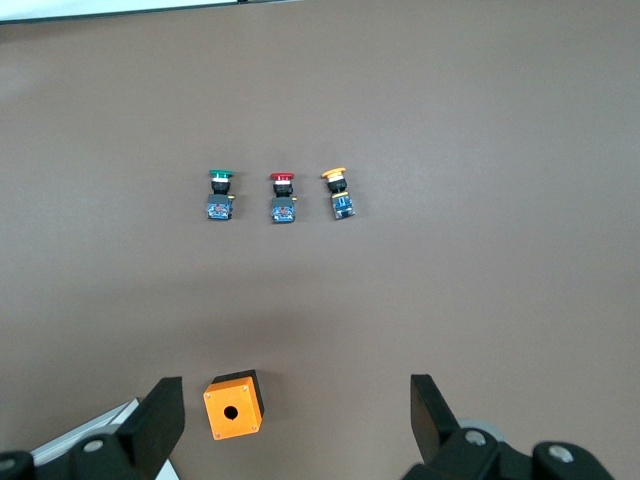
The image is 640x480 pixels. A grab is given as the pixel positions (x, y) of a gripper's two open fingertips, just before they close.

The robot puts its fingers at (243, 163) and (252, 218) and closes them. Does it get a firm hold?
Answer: No

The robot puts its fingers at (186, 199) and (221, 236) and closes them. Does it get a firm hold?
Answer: No

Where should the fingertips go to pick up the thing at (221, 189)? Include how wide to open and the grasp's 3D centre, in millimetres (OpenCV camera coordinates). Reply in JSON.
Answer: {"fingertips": [[206, 195], [241, 196]], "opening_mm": 59, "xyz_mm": [-161, -75, 633]}

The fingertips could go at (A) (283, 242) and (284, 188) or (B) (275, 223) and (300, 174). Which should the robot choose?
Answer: B

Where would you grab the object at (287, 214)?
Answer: [[268, 198], [300, 197]]

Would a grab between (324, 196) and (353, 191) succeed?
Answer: Yes

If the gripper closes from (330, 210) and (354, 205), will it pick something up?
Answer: Yes

